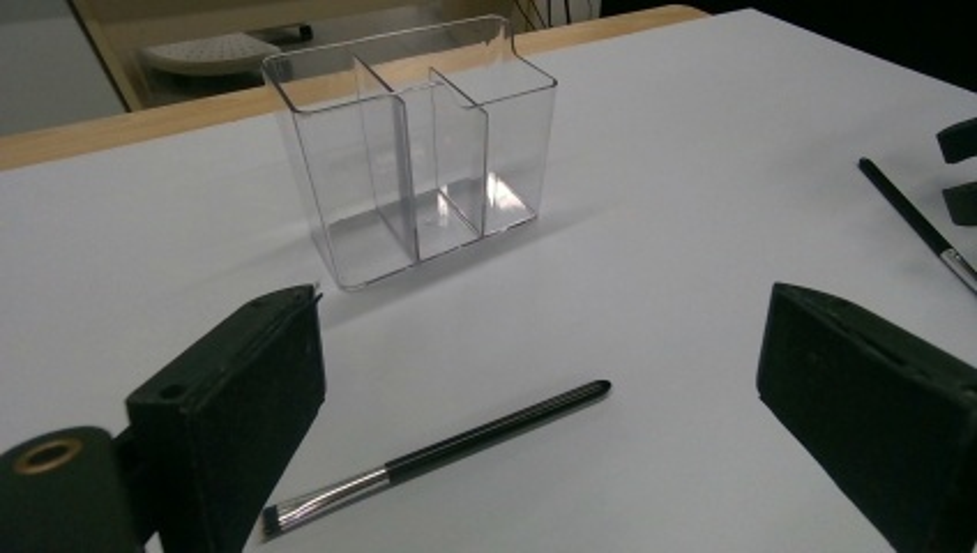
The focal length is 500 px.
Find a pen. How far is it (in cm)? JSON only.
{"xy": [286, 514], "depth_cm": 18.0}
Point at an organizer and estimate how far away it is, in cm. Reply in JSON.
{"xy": [415, 114], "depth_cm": 21.2}
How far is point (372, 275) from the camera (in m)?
0.261
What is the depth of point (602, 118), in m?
0.399
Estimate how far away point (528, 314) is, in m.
0.253
